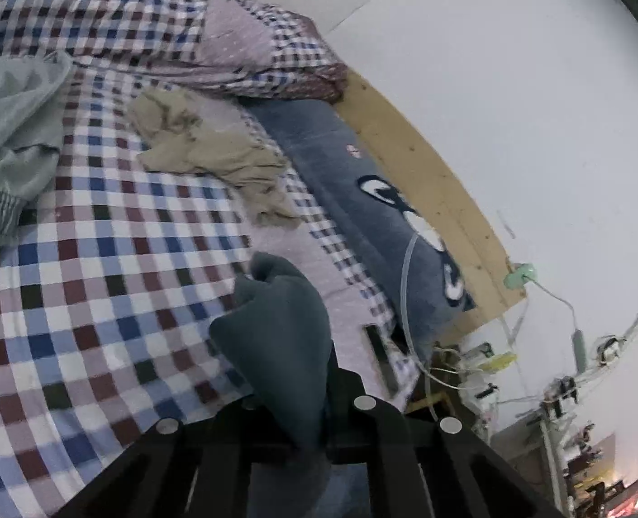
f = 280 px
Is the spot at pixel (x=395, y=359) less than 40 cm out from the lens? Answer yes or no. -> No.
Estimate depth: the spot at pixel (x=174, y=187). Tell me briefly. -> 38.9 cm, roughly.
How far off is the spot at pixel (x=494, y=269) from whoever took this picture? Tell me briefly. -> Estimated at 85.7 cm.
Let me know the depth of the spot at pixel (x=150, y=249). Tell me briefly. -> About 30.2 cm.
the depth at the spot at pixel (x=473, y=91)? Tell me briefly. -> Estimated at 86.5 cm.
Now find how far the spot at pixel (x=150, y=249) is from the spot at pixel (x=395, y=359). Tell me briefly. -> The distance is about 55.9 cm.
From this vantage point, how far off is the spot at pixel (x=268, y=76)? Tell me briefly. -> About 72.2 cm.
